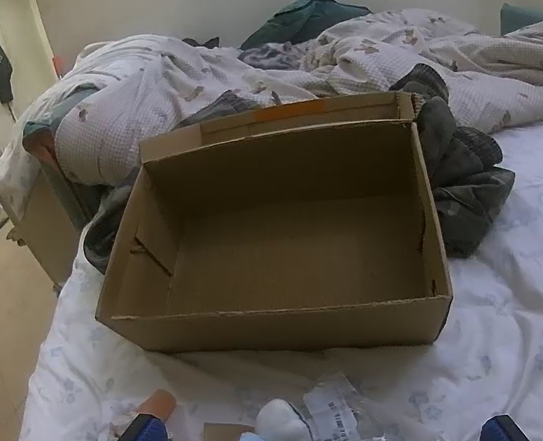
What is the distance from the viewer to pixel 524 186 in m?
0.437

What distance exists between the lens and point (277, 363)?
309 mm

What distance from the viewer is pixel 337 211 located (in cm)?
41.2

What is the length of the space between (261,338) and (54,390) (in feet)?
0.851

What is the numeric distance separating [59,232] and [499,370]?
1.076 meters

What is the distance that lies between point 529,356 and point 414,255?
0.489 ft

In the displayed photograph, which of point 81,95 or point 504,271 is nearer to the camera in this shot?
point 504,271

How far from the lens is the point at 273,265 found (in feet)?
1.283

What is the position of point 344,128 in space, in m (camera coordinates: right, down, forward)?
(0.065, -0.088, 0.342)

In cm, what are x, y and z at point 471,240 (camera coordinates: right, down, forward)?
(21.3, 1.4, 36.5)

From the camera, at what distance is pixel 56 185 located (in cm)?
67.1

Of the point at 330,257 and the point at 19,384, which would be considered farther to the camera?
the point at 19,384

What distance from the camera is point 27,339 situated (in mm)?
1203

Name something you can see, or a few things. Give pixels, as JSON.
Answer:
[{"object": "clear plastic bag", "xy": [338, 414]}]

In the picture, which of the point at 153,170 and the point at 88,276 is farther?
the point at 88,276

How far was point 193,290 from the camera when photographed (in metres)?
0.400

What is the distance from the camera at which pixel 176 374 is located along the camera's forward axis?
1.065 ft

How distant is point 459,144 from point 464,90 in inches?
11.32
